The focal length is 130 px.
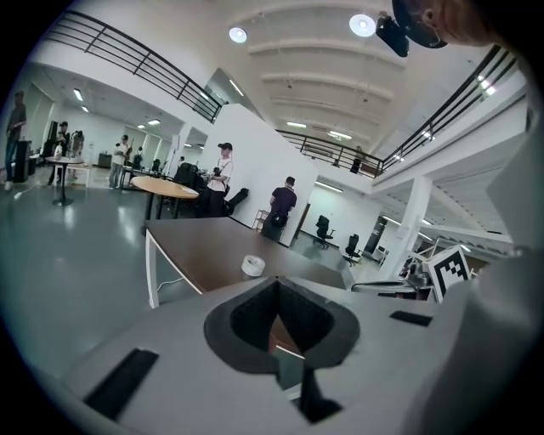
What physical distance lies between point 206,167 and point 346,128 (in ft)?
23.86

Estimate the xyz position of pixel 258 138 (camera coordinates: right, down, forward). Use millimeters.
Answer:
(-437, -2210, 3323)

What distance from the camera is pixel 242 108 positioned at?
3489mm

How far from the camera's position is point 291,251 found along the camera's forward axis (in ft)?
3.64

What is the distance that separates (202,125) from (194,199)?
294.8cm

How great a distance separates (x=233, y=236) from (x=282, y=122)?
27.995 ft

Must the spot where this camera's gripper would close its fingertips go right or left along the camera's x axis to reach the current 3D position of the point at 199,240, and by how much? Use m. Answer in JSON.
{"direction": "left", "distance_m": 0.439}

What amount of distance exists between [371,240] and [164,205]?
8.01 metres

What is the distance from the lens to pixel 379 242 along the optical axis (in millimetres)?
5044

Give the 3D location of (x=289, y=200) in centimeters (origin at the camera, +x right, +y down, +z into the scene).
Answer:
(28.6, -29.0, 238.5)

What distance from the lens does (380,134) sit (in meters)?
4.12

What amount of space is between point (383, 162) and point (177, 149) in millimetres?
6777

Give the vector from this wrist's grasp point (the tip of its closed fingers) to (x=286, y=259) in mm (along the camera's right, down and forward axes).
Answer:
(85, 271, 802)

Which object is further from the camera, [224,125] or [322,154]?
[322,154]

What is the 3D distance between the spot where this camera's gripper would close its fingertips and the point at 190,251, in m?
0.61

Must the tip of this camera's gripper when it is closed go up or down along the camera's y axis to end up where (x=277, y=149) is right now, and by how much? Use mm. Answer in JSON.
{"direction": "up", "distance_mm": 1793}

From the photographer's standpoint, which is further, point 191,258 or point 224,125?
point 224,125

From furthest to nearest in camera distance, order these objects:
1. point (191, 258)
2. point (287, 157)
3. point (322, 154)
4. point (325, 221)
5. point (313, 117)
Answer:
point (313, 117), point (325, 221), point (322, 154), point (287, 157), point (191, 258)

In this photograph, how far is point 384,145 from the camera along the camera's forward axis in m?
4.29

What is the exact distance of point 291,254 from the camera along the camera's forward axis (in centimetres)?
103.5

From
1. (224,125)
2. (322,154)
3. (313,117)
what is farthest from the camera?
(313,117)

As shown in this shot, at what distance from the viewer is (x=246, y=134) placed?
11.256 ft

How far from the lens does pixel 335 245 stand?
5271 mm

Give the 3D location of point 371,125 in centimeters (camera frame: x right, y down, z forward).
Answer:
(465.7, -431.4, 448.7)

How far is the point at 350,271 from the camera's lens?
12.008ft

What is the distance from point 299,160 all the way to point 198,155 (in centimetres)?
529.5

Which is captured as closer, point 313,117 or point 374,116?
point 374,116
